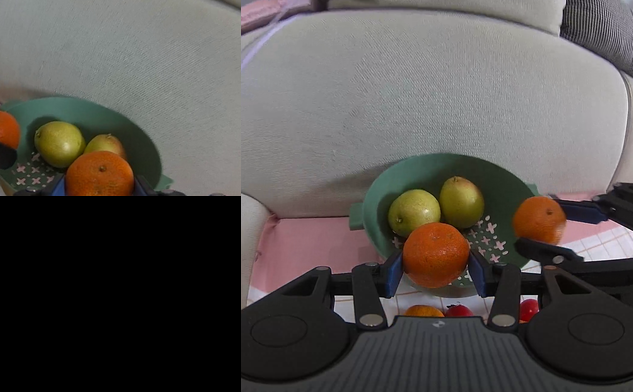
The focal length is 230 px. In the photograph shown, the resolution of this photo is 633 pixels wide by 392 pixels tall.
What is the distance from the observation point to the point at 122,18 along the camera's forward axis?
321mm

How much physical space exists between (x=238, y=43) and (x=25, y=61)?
0.331 metres

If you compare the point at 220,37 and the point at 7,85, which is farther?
the point at 7,85

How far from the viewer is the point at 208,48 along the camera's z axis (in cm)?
28.9

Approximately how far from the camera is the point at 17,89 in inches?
15.36

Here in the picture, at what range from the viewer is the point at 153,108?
312 mm

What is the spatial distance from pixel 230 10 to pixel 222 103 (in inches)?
5.53

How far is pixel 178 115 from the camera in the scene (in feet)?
0.993

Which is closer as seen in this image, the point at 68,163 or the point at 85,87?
the point at 68,163

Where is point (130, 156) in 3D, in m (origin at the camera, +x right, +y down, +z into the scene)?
(0.013, 0.077, 0.301)

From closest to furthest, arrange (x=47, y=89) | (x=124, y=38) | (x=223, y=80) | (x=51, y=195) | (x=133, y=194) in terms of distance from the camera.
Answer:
(x=51, y=195)
(x=133, y=194)
(x=223, y=80)
(x=124, y=38)
(x=47, y=89)

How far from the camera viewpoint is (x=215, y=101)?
28.7 centimetres

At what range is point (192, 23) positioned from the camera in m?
0.298

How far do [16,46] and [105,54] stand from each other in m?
0.172

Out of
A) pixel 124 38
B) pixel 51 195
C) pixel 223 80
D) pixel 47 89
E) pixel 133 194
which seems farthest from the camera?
pixel 47 89

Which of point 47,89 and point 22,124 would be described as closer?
point 22,124

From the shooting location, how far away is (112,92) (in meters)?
0.329

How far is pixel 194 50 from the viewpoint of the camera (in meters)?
0.294

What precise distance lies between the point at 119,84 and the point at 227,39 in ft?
0.533

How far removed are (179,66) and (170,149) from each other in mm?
111

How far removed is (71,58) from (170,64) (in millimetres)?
145

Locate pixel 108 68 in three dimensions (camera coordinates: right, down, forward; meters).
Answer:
(-0.016, -0.041, 0.327)

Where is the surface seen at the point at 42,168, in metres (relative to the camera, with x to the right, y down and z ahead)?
(-0.106, 0.095, 0.295)
